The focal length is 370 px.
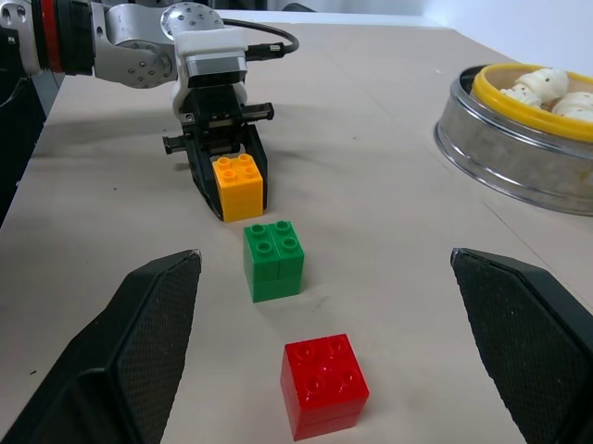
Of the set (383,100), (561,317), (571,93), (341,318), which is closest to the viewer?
(561,317)

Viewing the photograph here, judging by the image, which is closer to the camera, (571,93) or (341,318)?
(341,318)

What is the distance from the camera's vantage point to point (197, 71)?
25.8cm

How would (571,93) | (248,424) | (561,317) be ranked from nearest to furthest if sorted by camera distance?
(561,317) → (248,424) → (571,93)

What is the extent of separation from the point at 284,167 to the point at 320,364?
0.208m

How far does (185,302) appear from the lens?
0.290 ft

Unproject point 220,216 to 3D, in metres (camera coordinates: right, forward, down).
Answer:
(-0.053, 0.278, -0.003)

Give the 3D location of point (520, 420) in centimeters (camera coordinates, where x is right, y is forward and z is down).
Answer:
(4.5, 7.2, 3.9)

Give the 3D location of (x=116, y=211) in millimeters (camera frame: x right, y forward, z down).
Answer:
(-132, 275, -8)

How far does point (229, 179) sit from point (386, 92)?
33.2 cm

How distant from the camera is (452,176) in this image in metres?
0.358

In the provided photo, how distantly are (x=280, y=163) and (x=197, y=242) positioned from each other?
0.408ft

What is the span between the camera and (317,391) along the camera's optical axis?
156 mm

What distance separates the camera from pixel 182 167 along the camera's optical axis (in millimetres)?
328

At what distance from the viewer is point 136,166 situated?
322 millimetres

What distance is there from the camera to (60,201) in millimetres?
280

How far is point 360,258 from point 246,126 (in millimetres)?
141

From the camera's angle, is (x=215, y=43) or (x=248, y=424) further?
(x=215, y=43)

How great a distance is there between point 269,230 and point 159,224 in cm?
9.2

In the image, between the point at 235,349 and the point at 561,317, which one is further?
the point at 235,349

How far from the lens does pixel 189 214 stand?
280mm

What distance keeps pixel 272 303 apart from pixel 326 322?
35mm

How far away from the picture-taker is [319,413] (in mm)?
157
